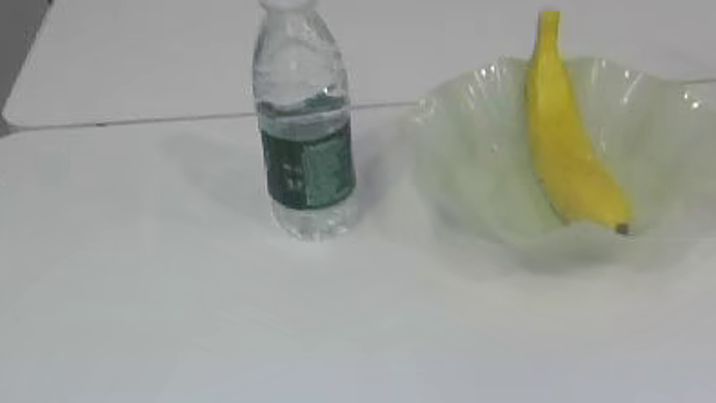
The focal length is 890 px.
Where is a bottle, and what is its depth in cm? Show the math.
Position in the image: (304, 109)
Edge pixels: (255, 103), (347, 92)
Apparent size = √((347 - 255)² + (103 - 92)²) = 93 px
Real size ≈ 5.5 cm
Distance from the camera = focal length × real size / apparent size = 890 × 5.5 / 93 = 52.6 cm
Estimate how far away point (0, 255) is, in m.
0.59
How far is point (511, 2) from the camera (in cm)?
86.1
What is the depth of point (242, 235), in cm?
60.2
